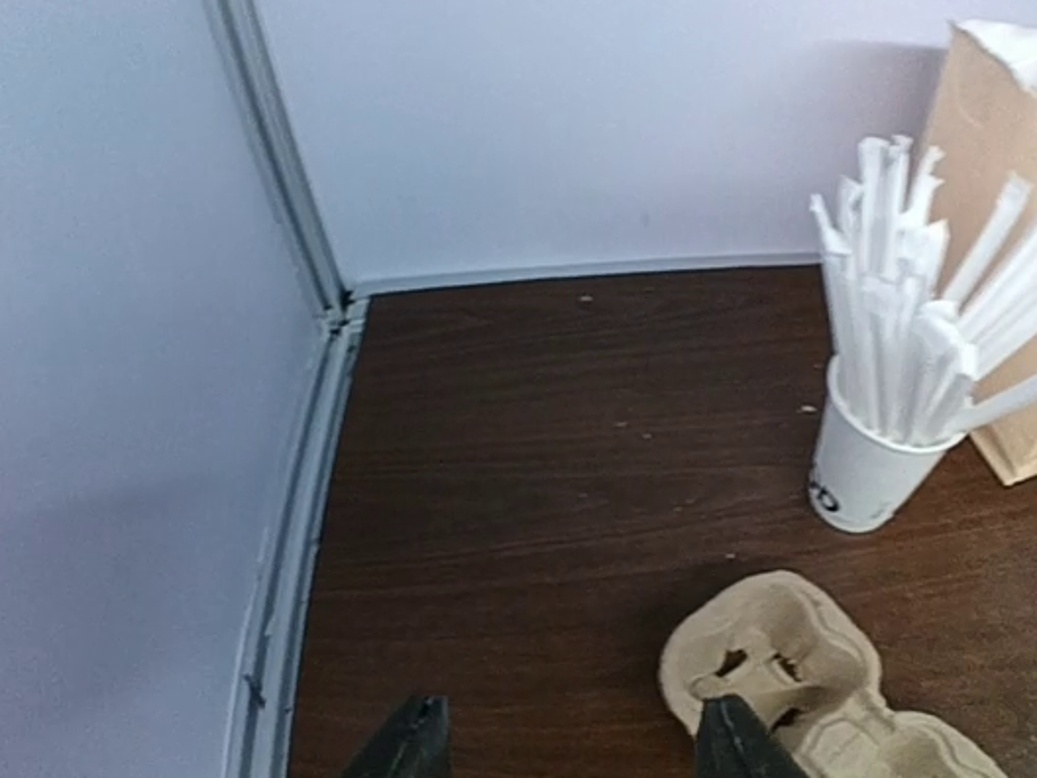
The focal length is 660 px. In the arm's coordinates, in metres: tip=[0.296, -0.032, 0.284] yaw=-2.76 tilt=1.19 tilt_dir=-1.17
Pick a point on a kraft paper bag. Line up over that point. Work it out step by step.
Kraft paper bag: at (1036, 109)
Spot straight below the gripper: below the picture
Offset right in the picture ~ 0.268 m
Offset up in the picture ~ 0.298 m
Picture right, in the arm's axes = (cos(yaw), sin(yaw)) = (cos(-2.76), sin(-2.76)) = (-0.928, -0.372)
Picture up, in the arm's axes = (-sin(yaw), cos(yaw)) = (0.372, -0.928)
Move = offset right * picture right + offset up * picture up = 0.268 * (-0.928, -0.372) + 0.298 * (0.372, -0.928) = (-0.138, -0.376) m
Goal = tip + move = (0.296, -0.032) + (-0.138, -0.376) = (0.158, -0.408) m
Distance to move = sqrt((-0.138)**2 + (-0.376)**2) = 0.401 m
Already lined up (within 0.02 m)? 0.401 >= 0.02, so no
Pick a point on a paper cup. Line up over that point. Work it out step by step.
Paper cup: at (861, 478)
Spot straight below the gripper: below the picture
Offset right in the picture ~ 0.156 m
Offset up in the picture ~ 0.183 m
Picture right, in the arm's axes = (cos(yaw), sin(yaw)) = (cos(-2.76), sin(-2.76)) = (-0.928, -0.372)
Picture up, in the arm's axes = (-sin(yaw), cos(yaw)) = (0.372, -0.928)
Move = offset right * picture right + offset up * picture up = 0.156 * (-0.928, -0.372) + 0.183 * (0.372, -0.928) = (-0.077, -0.228) m
Goal = tip + move = (0.296, -0.032) + (-0.077, -0.228) = (0.219, -0.260) m
Distance to move = sqrt((-0.077)**2 + (-0.228)**2) = 0.241 m
Already lined up (within 0.02 m)? 0.241 >= 0.02, so no
